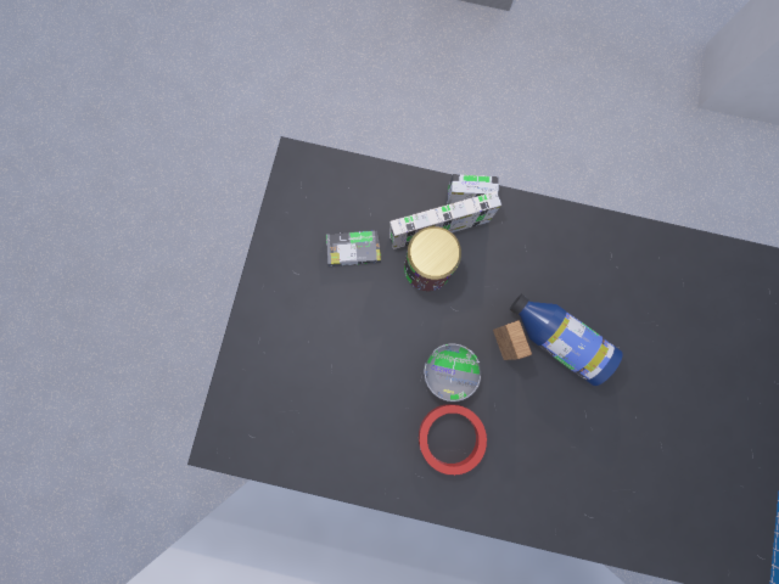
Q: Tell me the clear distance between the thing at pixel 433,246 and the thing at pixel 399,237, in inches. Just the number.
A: 0.3
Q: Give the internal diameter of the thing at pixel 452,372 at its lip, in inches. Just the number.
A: 3.2
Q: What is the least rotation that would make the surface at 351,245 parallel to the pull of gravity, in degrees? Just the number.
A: 90
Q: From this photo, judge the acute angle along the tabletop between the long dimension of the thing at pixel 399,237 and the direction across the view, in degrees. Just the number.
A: 17
